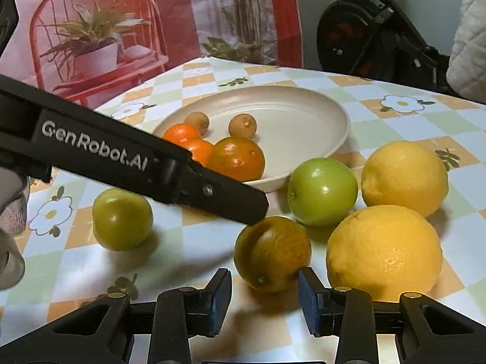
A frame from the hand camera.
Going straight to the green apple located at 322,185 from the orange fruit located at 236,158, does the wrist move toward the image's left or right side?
Right.

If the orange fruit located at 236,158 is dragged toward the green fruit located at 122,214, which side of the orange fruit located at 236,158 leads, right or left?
Left.

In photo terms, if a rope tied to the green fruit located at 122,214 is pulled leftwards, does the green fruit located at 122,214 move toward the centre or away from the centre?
Away from the centre.

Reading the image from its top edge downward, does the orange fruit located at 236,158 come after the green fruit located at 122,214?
No.

